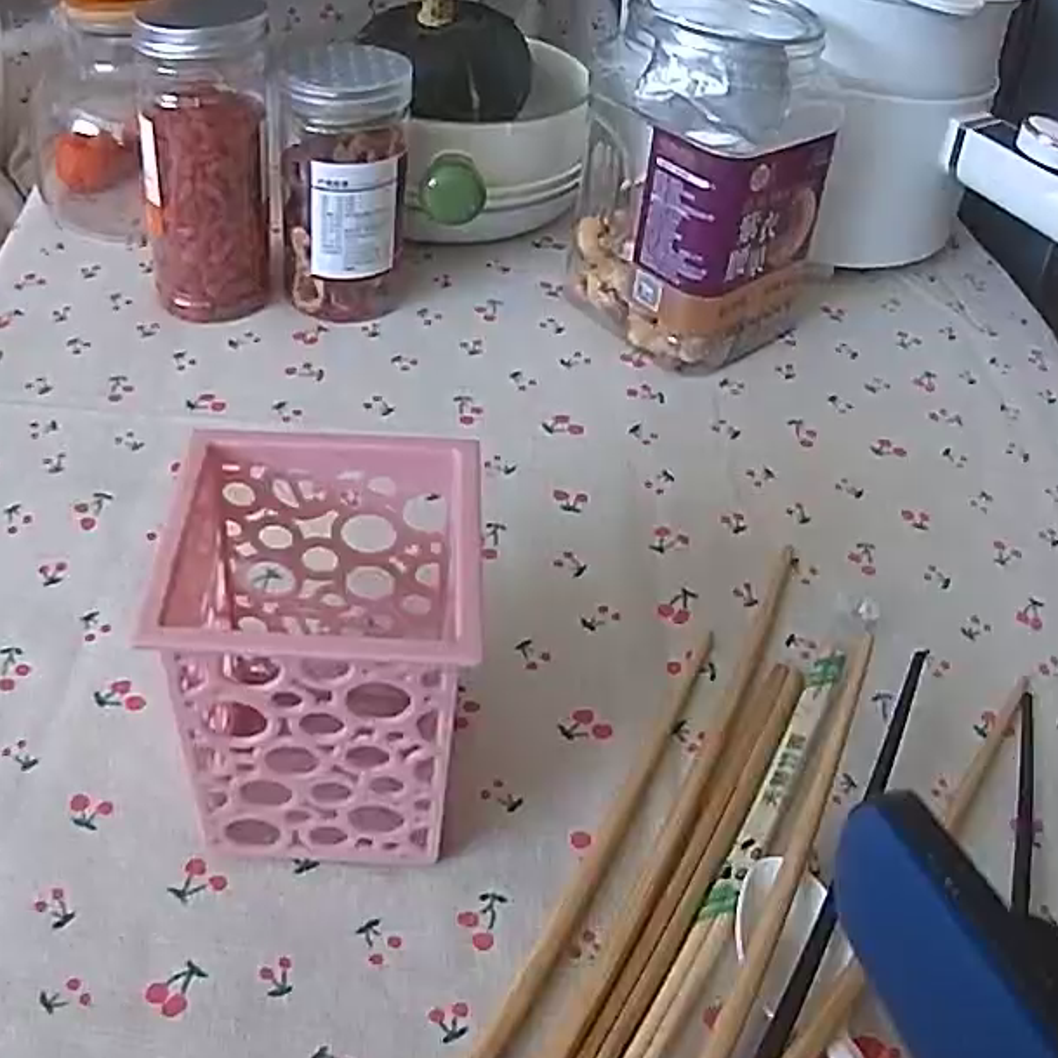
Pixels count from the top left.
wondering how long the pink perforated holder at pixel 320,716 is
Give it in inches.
4.6 in

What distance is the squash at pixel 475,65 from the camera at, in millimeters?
514 mm

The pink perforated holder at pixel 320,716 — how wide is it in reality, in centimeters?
7.4 cm

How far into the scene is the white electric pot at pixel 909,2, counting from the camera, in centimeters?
41.8 cm

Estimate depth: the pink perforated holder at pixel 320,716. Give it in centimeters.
25.4 cm

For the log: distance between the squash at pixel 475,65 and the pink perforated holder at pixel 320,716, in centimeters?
38.3 cm

